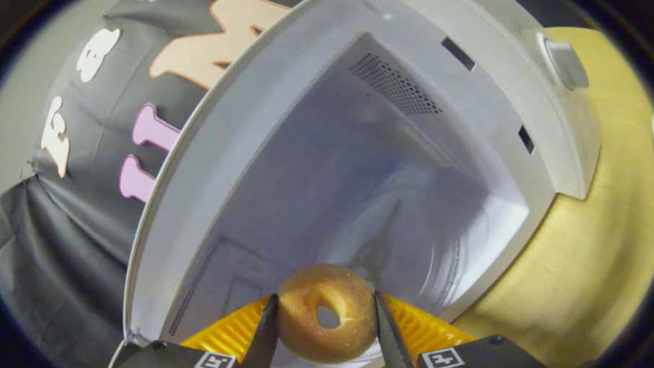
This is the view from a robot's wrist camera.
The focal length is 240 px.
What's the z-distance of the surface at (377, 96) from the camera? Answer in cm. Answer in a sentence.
In this image, the depth of the surface at (377, 96) is roughly 16.0 centimetres.
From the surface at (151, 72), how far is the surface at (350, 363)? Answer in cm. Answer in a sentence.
The distance of the surface at (151, 72) from the surface at (350, 363) is about 74.2 centimetres.
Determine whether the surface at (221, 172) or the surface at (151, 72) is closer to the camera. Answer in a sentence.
Between the surface at (221, 172) and the surface at (151, 72), the one more in the foreground is the surface at (221, 172).
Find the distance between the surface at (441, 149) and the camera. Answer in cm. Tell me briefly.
The depth of the surface at (441, 149) is 17.0 centimetres.
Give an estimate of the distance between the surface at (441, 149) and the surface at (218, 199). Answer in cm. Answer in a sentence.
The actual distance between the surface at (441, 149) and the surface at (218, 199) is close to 16.4 centimetres.
